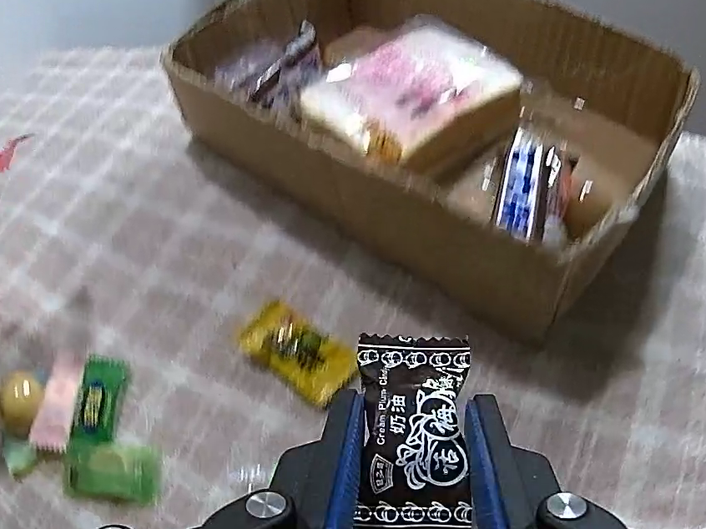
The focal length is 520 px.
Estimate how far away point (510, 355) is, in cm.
20.6
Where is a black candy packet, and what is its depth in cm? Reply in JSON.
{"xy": [416, 466], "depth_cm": 10.8}
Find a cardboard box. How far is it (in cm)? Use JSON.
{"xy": [635, 86], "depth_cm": 25.6}
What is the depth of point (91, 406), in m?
0.188
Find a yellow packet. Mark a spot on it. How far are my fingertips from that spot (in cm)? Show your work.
Where the fingertips would meet: pixel (411, 419), depth ~ 12.9 cm
Yellow packet: pixel (278, 339), depth ~ 20.5 cm
Ahead = object depth - fingertip depth = 20.5 - 12.9 = 7.6 cm
Right of the fingertips ~ -5.4 cm
Down from the fingertips ~ -1.1 cm
Distance = sqrt(ahead**2 + right**2 + down**2) = sqrt(7.6**2 + (-5.4)**2 + (-1.1)**2) = 9.4 cm
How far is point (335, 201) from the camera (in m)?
0.223
